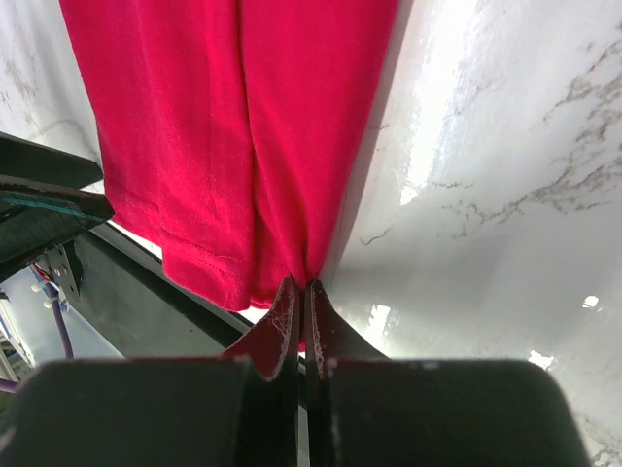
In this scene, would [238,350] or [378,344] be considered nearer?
[238,350]

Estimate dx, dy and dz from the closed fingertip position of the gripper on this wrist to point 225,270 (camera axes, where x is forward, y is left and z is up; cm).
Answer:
(0.7, 3.2, 0.6)

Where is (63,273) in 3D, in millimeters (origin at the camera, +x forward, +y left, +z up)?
(327, 213, -34)

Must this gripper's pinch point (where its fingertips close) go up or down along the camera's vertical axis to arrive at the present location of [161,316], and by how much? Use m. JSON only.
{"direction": "down", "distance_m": 0.035}

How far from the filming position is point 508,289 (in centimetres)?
10.4

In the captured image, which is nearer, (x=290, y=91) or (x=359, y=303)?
(x=290, y=91)

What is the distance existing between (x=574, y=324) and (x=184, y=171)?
0.141 metres

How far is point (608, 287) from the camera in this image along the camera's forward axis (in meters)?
0.089

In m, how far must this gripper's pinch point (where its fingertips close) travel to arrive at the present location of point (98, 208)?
0.114

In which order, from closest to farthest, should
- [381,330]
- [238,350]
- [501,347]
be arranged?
1. [238,350]
2. [501,347]
3. [381,330]

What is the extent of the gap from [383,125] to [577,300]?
6.7 cm

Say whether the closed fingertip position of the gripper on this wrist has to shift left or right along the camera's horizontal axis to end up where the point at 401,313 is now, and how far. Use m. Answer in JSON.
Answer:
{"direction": "right", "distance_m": 0.034}

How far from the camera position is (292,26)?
0.107m

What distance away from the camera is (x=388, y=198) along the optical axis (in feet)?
0.381

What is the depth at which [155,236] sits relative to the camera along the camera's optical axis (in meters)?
0.192

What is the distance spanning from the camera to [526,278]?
100 millimetres

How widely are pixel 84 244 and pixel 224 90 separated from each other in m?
0.227

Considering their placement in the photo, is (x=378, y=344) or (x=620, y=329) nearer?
(x=620, y=329)

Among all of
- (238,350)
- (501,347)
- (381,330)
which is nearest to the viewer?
(238,350)

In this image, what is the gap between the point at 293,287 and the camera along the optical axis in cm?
13.2

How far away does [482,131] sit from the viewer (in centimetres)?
9.2

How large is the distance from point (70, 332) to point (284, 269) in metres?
0.403

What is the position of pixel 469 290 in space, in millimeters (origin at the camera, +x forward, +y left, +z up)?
(112, -47, -16)

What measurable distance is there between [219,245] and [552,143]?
4.68 inches

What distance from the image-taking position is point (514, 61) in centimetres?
8.3

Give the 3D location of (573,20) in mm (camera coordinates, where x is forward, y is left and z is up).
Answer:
(74, -52, 42)

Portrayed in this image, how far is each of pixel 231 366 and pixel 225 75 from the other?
0.118 meters
